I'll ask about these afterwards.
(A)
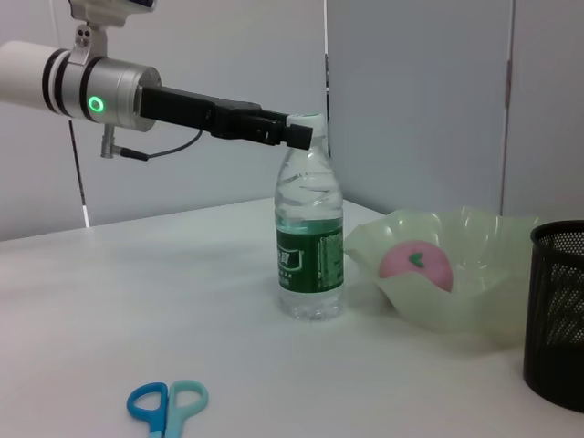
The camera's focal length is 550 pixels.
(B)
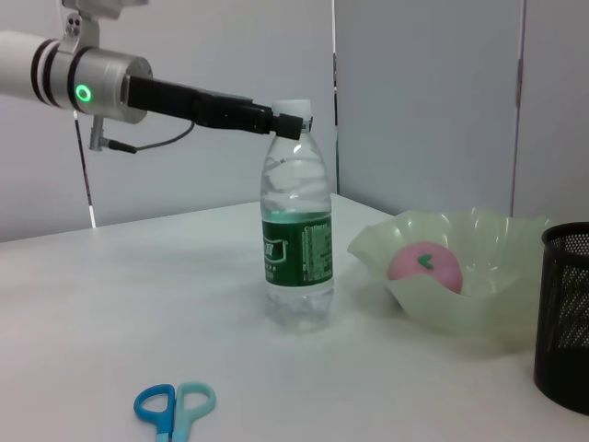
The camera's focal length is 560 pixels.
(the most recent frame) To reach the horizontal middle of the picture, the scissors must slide right.
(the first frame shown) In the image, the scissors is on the left.
